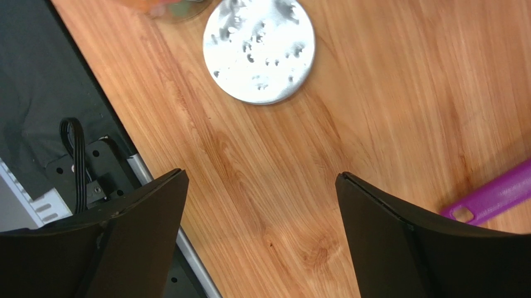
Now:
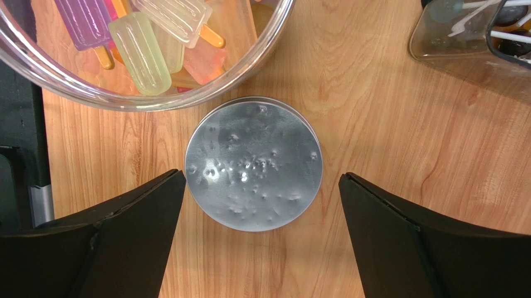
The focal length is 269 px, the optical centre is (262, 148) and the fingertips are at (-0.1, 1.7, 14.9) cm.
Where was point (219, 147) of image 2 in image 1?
[223, 39]
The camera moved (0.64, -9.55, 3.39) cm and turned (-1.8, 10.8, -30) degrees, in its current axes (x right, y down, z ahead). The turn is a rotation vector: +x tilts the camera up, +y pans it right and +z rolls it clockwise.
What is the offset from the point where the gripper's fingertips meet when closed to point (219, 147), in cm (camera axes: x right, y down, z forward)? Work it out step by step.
In image 1: (223, 39)
Lens distortion: small
Without the rotation = (223, 39) rotated by (1.8, -10.8, 30) degrees = (236, 8)
Parallax in y = 8 − 147 = -139 px
Pixels from centre = 8 − 148 = -140 px
Depth = (focal length × move down − pixels from centre × move ahead) ÷ parallax = (269 × (-9.55) − (-140) × 3.39) ÷ (-139) = (-2568.95 − (-474.6)) ÷ (-139) = -2094.35 ÷ (-139) = 15.1 cm
Right of the camera = (x − centre x) × depth ÷ focal length = (219 − 262) × 15.1 ÷ 269 = -2.4 cm
Down from the camera = (y − centre y) × depth ÷ focal length = (147 − 148) × 15.1 ÷ 269 = -0.1 cm
Offset = (right, down, depth) − fingertips = (-2.4, -0.1, 15.1) − (-0.1, 1.7, 14.9) = (-2.3, -1.8, 0.2) cm
If I closed now, would that point be between the fingertips? maybe
